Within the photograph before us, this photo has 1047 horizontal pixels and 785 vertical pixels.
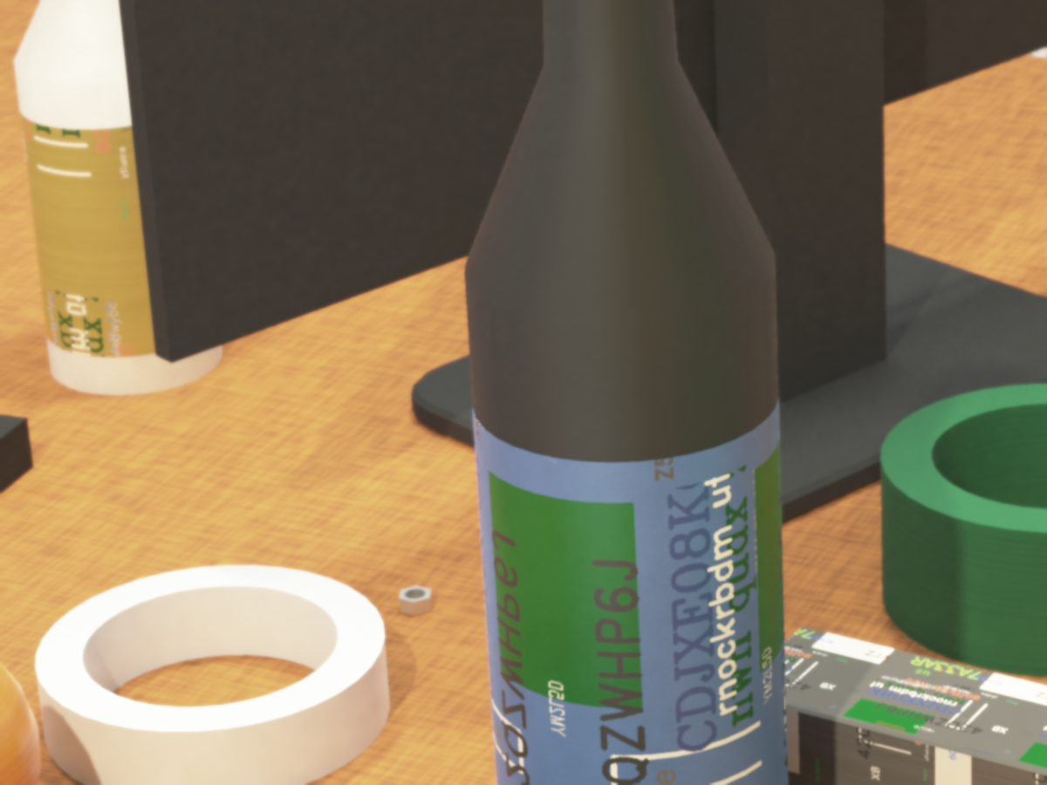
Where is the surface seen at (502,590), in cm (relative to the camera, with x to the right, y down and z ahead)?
(-0.5, 4.9, 84.6)

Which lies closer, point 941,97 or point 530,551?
point 530,551

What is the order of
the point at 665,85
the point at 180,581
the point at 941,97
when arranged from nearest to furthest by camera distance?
the point at 665,85
the point at 180,581
the point at 941,97

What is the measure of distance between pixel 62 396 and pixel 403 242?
213mm

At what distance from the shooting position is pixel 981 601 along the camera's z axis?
1.009 m

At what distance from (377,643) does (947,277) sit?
14.08 inches

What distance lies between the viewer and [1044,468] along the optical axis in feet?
3.555

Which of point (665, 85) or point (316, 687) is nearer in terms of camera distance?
point (665, 85)

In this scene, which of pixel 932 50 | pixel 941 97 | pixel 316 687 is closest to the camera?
pixel 316 687

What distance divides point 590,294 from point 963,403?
307 mm

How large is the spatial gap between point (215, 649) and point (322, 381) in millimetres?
209

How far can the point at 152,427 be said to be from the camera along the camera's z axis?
121.1 cm

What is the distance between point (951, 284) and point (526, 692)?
1.510ft

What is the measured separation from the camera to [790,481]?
1.120 meters

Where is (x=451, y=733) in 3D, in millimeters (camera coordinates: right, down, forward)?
(-21, 100, 999)

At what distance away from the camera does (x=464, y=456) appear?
117.5 centimetres

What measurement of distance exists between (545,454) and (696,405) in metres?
0.038

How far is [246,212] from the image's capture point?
3.390 ft

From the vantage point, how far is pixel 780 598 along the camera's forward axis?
85.7cm

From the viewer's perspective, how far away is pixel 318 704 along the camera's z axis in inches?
38.24

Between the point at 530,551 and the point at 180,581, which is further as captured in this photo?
the point at 180,581

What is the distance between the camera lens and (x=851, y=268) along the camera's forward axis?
1.182 meters

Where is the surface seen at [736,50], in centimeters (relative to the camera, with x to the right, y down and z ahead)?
(7.1, -11.4, 113.5)
